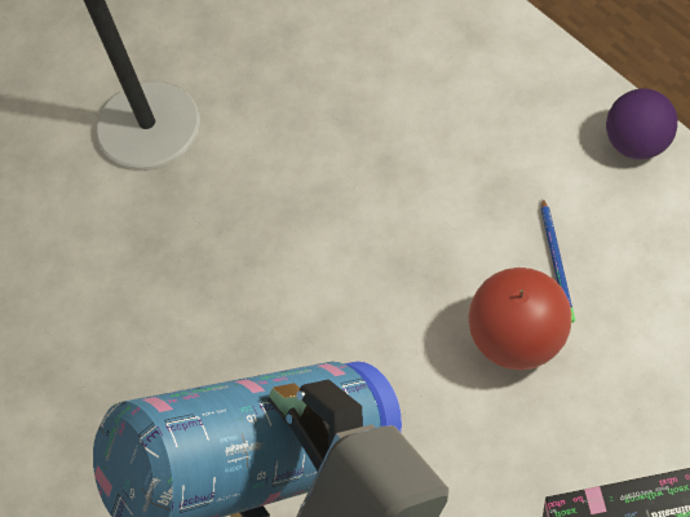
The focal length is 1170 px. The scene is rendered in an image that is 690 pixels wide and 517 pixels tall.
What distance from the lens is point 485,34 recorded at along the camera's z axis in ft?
3.697

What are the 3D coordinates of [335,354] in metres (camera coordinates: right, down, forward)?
(-0.008, 0.080, 0.979)

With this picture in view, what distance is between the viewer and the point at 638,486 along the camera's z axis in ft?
2.665

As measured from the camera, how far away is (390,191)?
3.449 ft

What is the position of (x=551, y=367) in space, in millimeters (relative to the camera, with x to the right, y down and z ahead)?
(169, 89, 952)

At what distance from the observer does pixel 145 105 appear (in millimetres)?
1077

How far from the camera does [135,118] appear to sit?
1.111 meters

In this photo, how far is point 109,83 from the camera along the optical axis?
1.144 meters

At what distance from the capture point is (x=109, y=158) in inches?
43.17

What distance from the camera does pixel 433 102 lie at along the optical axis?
43.07 inches

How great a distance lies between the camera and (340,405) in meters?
0.539

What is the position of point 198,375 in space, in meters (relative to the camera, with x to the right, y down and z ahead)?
(-0.122, 0.098, 0.983)
